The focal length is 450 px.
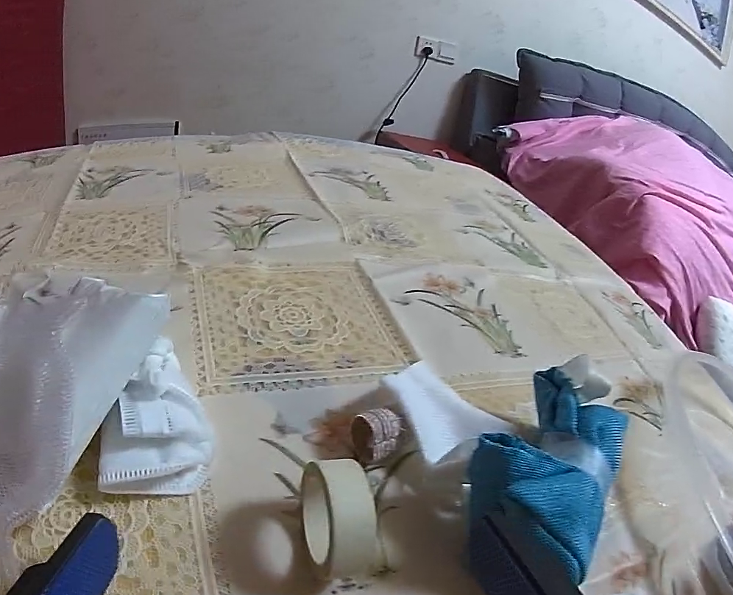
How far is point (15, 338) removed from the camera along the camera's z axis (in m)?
0.122

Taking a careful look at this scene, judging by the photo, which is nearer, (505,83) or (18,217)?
(18,217)

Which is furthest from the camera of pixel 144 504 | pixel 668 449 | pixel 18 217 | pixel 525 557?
pixel 18 217

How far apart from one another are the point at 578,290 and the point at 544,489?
0.904 feet

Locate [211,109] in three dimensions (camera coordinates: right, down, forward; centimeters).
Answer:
(-54.3, -73.3, 154.2)

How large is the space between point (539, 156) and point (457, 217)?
117.6 centimetres

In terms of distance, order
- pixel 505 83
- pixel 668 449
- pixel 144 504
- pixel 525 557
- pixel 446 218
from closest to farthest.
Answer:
1. pixel 525 557
2. pixel 144 504
3. pixel 668 449
4. pixel 446 218
5. pixel 505 83

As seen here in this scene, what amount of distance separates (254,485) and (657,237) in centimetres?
111.1

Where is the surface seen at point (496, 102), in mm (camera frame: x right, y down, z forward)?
(528, -787, 1645)

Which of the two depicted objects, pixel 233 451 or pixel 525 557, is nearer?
pixel 525 557

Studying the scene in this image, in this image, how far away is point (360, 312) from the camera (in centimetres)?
24.6

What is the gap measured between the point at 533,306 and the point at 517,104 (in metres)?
1.593

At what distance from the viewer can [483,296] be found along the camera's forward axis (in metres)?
0.298

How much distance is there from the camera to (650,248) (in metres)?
0.933

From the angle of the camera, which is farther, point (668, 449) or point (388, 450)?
point (668, 449)

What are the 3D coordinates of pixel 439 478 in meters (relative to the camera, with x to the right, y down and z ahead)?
(0.030, 0.069, 0.166)

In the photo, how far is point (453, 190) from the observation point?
0.477 meters

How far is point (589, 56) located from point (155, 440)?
225.2cm

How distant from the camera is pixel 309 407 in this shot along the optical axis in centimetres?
18.2

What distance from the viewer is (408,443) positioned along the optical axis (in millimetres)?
177

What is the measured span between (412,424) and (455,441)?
0.026 metres

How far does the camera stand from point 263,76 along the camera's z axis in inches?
59.97

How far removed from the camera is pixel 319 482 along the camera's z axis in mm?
127
